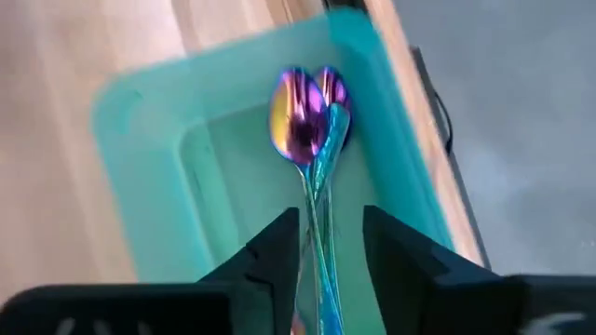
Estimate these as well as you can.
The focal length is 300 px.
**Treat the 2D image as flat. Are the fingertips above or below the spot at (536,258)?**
above

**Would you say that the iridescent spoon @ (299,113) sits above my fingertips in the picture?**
yes

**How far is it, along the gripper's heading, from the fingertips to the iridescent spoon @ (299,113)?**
roughly 7.2 cm

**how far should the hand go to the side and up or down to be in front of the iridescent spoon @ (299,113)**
left: 1.3 cm / up: 2.5 cm

